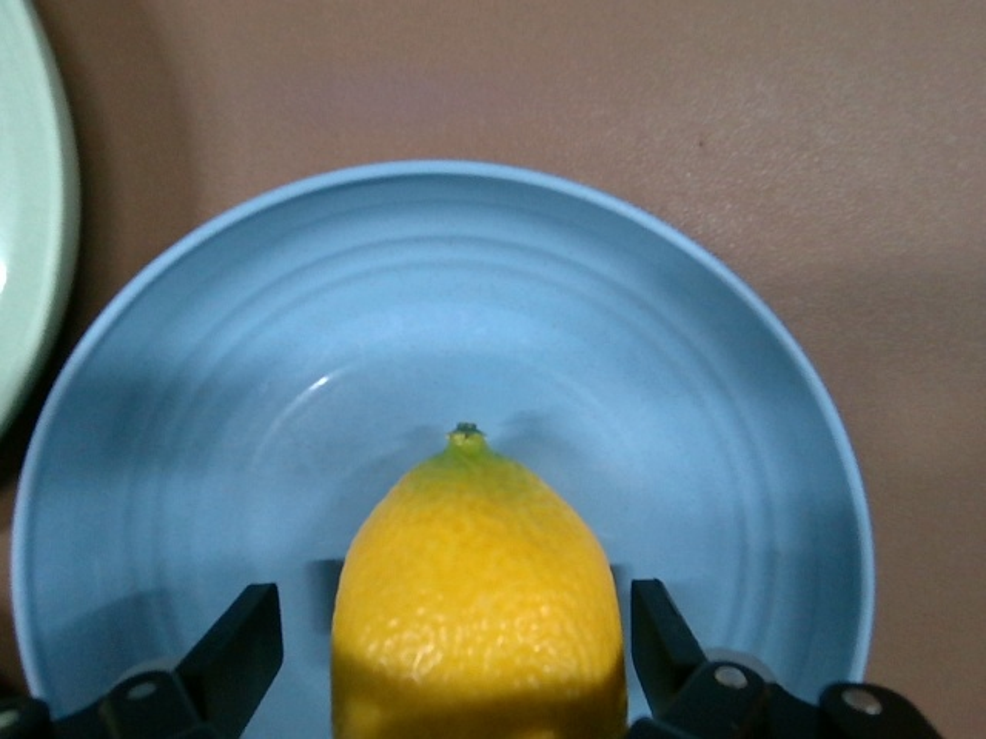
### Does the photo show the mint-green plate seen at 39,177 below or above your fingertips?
above

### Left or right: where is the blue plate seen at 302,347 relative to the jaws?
left

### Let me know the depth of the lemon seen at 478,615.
10 centimetres

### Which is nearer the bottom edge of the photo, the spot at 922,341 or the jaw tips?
the jaw tips

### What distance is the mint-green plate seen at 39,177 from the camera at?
13 centimetres

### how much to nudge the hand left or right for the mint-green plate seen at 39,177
left: 9 centimetres

